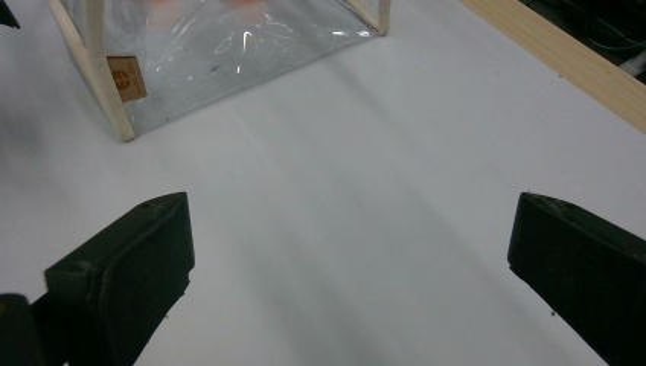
1. Between the spot at pixel (270, 346) and the spot at pixel (115, 80), which is nearer the lens? Reply in plain English.
Of the spot at pixel (115, 80) and the spot at pixel (270, 346), the camera is closer to the spot at pixel (270, 346).
2. Between the spot at pixel (617, 75) and the spot at pixel (38, 281), which is nearer the lens? Reply in plain English.
Of the spot at pixel (38, 281) and the spot at pixel (617, 75), the camera is closer to the spot at pixel (38, 281).
3. Between the spot at pixel (556, 98) and the spot at pixel (241, 144), which is nearer the lens? Reply in plain English.
Of the spot at pixel (241, 144) and the spot at pixel (556, 98), the camera is closer to the spot at pixel (241, 144).
